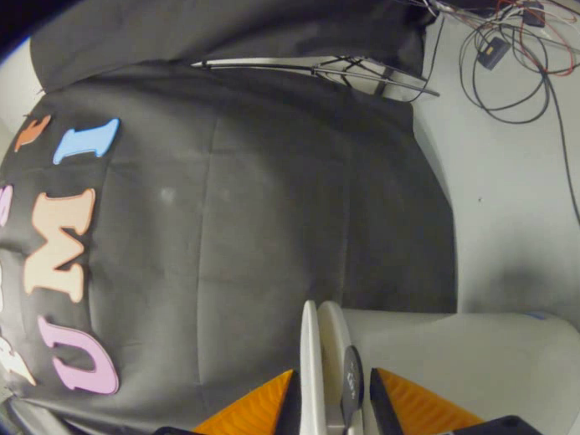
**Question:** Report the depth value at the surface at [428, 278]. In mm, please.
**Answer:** It's roughly 507 millimetres from the lens.

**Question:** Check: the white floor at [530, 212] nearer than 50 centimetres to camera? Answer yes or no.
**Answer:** yes

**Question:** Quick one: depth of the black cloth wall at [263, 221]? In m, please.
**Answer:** About 0.597 metres from the camera.

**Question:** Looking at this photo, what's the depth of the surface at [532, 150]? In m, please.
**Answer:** Close to 0.254 metres.

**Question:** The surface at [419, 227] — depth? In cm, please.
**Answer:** I'd estimate 55.1 centimetres.

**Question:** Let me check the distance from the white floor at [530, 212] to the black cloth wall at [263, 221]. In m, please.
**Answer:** About 0.511 metres.

